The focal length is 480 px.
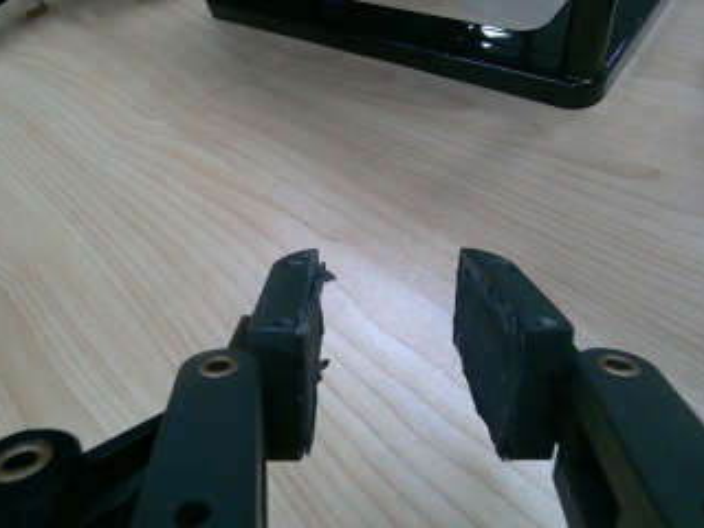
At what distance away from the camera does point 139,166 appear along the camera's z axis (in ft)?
0.860

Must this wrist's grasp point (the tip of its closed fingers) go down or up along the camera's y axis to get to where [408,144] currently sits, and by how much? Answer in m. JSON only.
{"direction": "up", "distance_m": 0.064}

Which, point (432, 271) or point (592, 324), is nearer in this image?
point (592, 324)

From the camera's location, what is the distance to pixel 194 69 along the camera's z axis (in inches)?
11.90

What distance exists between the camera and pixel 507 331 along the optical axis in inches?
3.04

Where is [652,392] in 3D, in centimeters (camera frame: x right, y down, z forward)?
(4.0, 1.7, 6.4)

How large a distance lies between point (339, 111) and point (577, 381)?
204mm

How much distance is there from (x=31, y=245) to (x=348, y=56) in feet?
0.653

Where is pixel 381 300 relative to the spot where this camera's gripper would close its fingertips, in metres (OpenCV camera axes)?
(0.003, 0.005, 0.069)

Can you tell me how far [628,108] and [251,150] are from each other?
175mm

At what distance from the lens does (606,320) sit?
158 mm

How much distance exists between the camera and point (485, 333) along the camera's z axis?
0.087 metres

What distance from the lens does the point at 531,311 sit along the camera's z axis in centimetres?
7.6

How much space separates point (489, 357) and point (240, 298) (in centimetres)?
13.3

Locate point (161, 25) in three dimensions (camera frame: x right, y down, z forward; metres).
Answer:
(-0.138, -0.174, 0.345)

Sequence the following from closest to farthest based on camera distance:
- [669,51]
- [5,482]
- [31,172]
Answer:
[5,482] → [669,51] → [31,172]

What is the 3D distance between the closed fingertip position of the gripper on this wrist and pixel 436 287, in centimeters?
7.0

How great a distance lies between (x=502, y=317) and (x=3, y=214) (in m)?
0.296

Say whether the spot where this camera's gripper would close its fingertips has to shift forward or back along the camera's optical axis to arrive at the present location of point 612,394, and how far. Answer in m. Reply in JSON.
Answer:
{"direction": "back", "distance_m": 0.049}

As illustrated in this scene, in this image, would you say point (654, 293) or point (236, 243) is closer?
point (654, 293)

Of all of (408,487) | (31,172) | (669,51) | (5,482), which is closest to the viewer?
(5,482)

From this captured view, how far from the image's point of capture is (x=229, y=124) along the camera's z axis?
263mm

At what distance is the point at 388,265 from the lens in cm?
18.9

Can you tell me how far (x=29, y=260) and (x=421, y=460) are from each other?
0.218m

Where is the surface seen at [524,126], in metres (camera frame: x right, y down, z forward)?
(0.076, -0.061, 0.211)

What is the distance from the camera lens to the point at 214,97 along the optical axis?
27.9cm

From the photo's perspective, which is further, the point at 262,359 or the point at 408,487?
the point at 408,487
